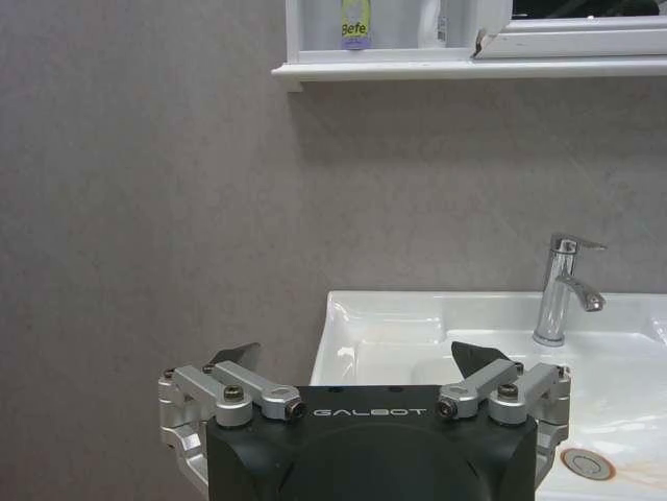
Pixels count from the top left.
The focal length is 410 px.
**Checking: how far is pixel (x=55, y=255) from my camera right now? Round it.**
Roughly 81cm

**Give the depth of pixel (x=271, y=60) relative to the camera. Round it.**
Roughly 71cm

**Depth of pixel (x=186, y=259) from the viewer? Round it.**
Roughly 79cm

**please estimate depth for pixel (x=100, y=46)
Round it.**
Roughly 72cm

**Tell me how far it is between pixel (x=100, y=46) and pixel (x=271, y=60). Round it.**
Roughly 31cm

**Camera distance of pixel (x=534, y=270)? Round it.**
Roughly 76cm

